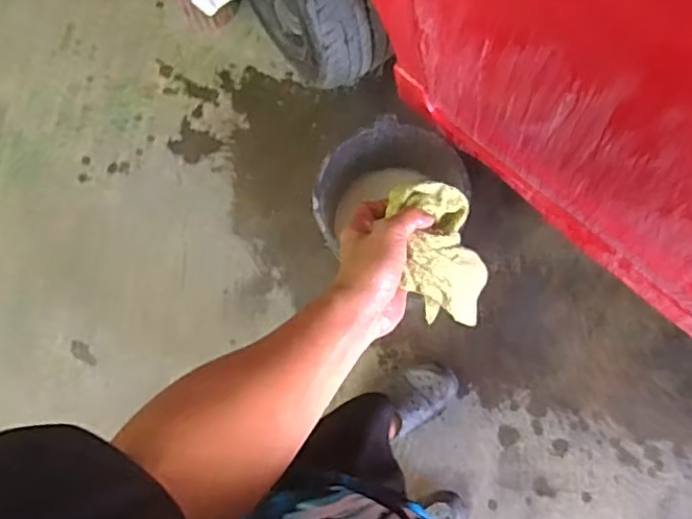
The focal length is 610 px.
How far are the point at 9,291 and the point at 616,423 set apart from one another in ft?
4.658

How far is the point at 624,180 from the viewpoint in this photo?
0.925 meters

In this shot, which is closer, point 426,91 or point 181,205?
point 426,91

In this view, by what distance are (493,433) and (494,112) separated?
71.9cm

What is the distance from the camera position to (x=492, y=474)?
1325mm

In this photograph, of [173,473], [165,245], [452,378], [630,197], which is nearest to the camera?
[173,473]

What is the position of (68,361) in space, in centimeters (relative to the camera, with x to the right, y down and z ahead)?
(-60.0, 22.5, 146.3)

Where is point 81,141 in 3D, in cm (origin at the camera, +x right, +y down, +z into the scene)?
(-63.7, -29.4, 162.1)

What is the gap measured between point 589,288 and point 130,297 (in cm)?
108.1

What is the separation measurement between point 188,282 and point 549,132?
909mm

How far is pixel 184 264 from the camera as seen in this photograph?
1514 millimetres

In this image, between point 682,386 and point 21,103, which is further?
point 21,103

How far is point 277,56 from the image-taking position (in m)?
1.634

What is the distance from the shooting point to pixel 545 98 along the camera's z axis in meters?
0.917

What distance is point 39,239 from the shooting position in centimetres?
156.4

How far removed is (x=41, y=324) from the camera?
1.491 metres

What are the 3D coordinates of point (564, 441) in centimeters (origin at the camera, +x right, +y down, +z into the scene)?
(50.3, 41.6, 134.1)

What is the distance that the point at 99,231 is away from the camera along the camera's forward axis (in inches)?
61.37

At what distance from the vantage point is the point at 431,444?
1346 mm

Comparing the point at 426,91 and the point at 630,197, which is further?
the point at 426,91

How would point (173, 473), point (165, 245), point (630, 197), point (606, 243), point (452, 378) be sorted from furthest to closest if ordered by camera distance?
point (165, 245) → point (452, 378) → point (606, 243) → point (630, 197) → point (173, 473)

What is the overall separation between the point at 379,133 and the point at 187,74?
0.640 meters

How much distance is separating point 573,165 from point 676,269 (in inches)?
10.81
